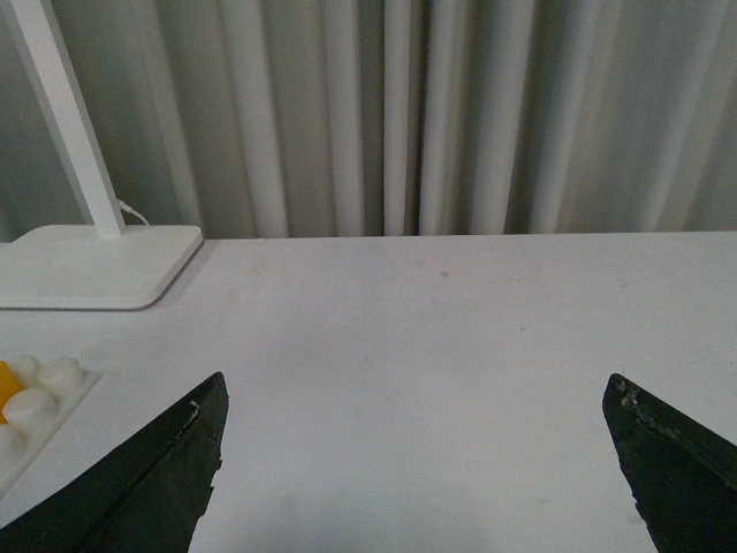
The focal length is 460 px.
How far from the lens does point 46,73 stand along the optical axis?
0.441 meters

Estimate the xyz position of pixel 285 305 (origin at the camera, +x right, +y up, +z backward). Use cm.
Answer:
(-8.3, -2.3, -45.4)

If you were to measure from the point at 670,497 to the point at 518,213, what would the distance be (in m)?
0.566

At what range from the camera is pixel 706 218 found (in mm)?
611

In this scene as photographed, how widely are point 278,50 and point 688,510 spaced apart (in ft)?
1.829

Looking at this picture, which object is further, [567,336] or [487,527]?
[567,336]

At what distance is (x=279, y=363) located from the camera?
376mm

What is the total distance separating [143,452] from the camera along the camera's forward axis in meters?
0.073

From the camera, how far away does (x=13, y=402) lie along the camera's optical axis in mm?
311

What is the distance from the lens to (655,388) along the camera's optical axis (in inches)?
13.39

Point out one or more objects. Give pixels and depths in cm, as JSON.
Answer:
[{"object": "block", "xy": [7, 377], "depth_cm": 31.9}]

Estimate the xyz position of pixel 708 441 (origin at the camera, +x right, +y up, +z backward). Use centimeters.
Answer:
(5.7, -2.7, -7.6)

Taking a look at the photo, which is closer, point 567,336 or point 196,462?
point 196,462

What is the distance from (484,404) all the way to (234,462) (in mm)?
175

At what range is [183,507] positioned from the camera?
8.1cm

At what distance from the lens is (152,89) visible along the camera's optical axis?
51.6 centimetres

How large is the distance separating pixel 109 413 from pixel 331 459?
0.555ft

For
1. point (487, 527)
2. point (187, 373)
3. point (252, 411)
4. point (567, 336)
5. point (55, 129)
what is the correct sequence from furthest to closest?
point (55, 129)
point (567, 336)
point (187, 373)
point (252, 411)
point (487, 527)
